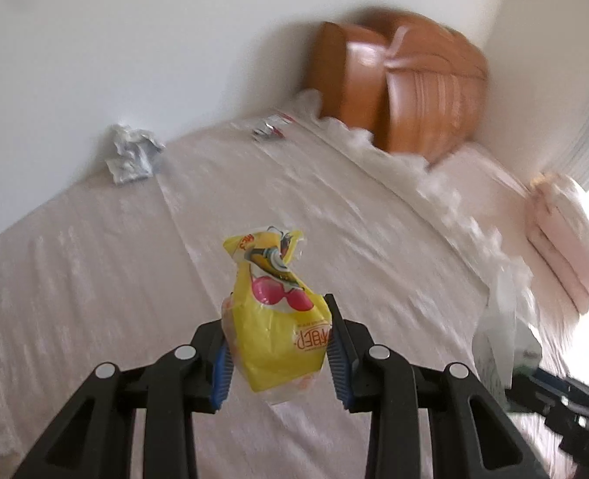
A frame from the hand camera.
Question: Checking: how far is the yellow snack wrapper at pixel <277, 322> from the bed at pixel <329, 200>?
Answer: 27.7 centimetres

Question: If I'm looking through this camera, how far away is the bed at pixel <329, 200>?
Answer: 34.3 centimetres

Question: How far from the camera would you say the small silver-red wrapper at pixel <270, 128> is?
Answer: 41.7 centimetres

